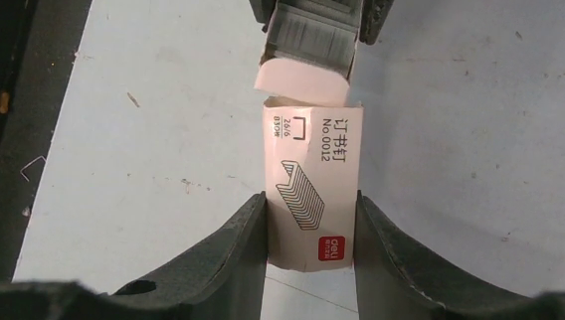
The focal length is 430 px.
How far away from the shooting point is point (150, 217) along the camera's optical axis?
18.3cm

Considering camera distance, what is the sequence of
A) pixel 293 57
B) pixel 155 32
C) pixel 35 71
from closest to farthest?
pixel 293 57 < pixel 155 32 < pixel 35 71

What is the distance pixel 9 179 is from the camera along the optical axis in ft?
0.651

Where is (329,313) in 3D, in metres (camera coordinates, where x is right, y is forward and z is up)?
(0.021, 0.192, -0.069)

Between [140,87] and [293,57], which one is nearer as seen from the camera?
[293,57]

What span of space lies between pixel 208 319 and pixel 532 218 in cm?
16.9

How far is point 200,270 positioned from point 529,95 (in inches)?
6.03

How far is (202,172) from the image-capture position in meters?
0.179

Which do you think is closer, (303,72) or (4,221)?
(303,72)

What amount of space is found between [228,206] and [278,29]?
0.271 feet

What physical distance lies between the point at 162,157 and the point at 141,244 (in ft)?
0.129

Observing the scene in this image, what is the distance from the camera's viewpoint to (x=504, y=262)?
18.5cm

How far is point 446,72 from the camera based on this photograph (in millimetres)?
168

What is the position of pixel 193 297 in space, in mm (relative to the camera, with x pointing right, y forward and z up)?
(-13, 66, -21)

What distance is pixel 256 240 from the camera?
0.114 metres

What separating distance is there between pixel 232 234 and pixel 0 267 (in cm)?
16.0

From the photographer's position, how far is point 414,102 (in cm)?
17.1

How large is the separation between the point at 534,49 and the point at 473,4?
32mm

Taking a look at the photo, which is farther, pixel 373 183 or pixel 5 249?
pixel 5 249

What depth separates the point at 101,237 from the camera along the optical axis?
186 millimetres

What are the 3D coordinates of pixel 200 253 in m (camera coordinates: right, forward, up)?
(-0.017, 0.094, -0.020)

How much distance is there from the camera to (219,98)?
0.566 feet

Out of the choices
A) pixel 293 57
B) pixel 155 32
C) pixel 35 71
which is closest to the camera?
pixel 293 57
